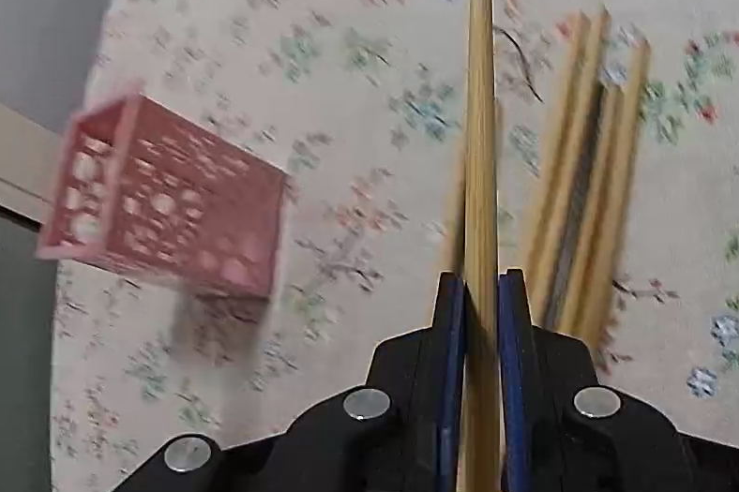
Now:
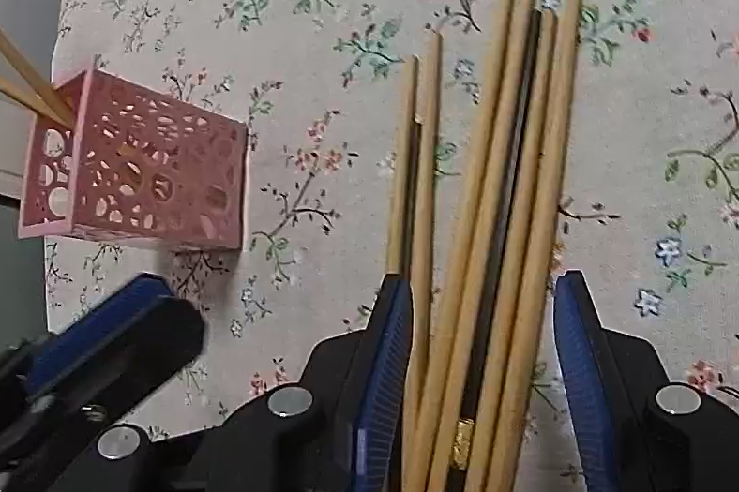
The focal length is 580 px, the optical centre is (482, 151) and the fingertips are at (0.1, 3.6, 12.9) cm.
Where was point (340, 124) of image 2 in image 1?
[389, 184]
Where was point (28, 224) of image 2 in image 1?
[49, 245]
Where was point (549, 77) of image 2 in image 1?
[610, 151]
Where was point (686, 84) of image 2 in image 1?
out of view
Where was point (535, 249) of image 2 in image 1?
[588, 322]
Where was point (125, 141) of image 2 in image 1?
[161, 173]
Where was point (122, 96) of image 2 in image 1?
[163, 127]
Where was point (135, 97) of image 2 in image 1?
[176, 130]
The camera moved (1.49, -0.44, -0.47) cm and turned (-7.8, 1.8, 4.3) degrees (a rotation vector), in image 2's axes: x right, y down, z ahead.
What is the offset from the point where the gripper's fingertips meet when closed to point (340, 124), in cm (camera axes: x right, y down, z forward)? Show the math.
Match in image 1: (389, 184)
Lens distortion: small
Corrected for the turn = (389, 184) rotated by (7.8, -1.8, -4.3) degrees = (370, 113)
Disparity in x = 370 − 340 = 30 px
Pixels from centre = 370 − 482 = -112 px
Depth = (focal length × move right − pixels from centre × move ahead) / disparity = (580 × 1.49 − (-112) × (-0.47)) / 30 = (864.2 − 52.64) / 30 = 811.56 / 30 = 27.1 cm
Right of the camera = (x − centre x) × depth / focal length = (340 − 482) × 27.1 / 580 = -6.6 cm
Down from the camera = (y − centre y) × depth / focal length = (124 − 151) × 27.1 / 580 = -1.3 cm
From the fingertips = (right, down, depth) − fingertips = (-6.6, -1.3, 27.1) − (0.1, 3.6, 12.9) = (-6.7, -4.9, 14.2) cm
Between the fingers? no
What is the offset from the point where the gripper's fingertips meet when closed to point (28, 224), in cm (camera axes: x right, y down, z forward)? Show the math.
Match in image 1: (49, 245)
Lens distortion: too large to triangulate
Estimated depth ≈ 22.0 cm
Right of the camera ≈ -22.5 cm
Down from the camera ≈ 3.6 cm
From the fingertips = (right, down, depth) − fingertips = (-22.5, 3.6, 22.0) − (0.1, 3.6, 12.9) = (-22.6, 0.0, 9.1) cm
Between the fingers? no
